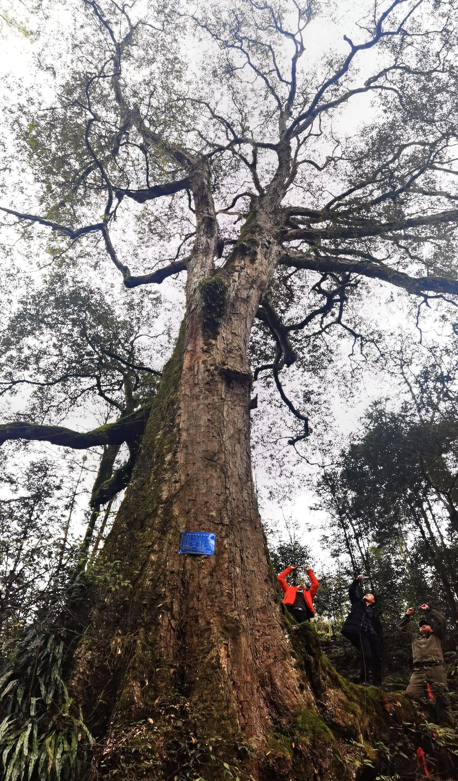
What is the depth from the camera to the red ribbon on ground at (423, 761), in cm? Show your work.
Edges: (420, 747), (426, 776)
Real span across the line of sight ≈ 22.5 cm
Apparent span = sqrt((426 - 420)^2 + (776 - 747)^2) = 30 px
Focal length ≈ 390 px
Distance from the camera = focal length * real span / apparent span = 390 * 22.5 / 30 = 292.5 cm
